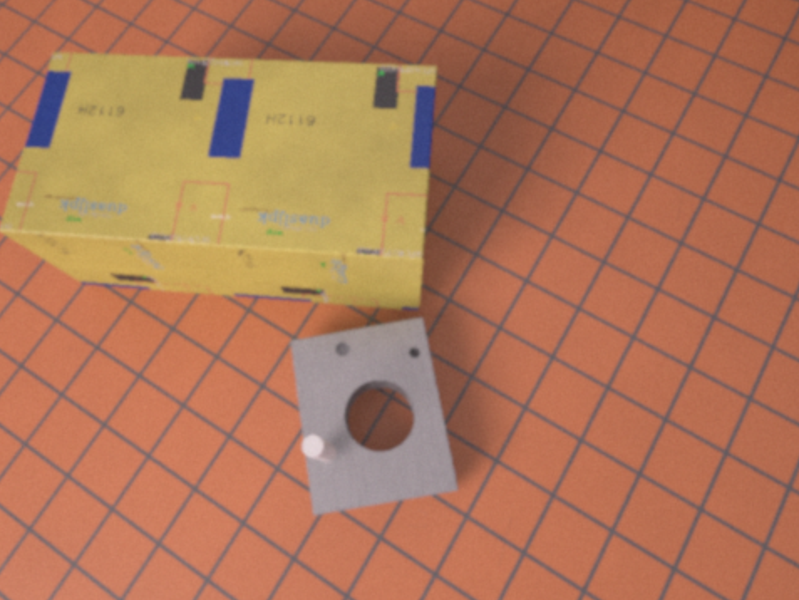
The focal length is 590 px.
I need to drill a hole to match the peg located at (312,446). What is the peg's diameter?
1 centimeter

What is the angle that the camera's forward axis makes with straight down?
17°

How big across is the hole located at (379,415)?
4 centimeters

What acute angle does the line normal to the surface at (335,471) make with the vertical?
0°

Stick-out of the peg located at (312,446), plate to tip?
6 centimeters

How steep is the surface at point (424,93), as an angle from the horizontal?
1°

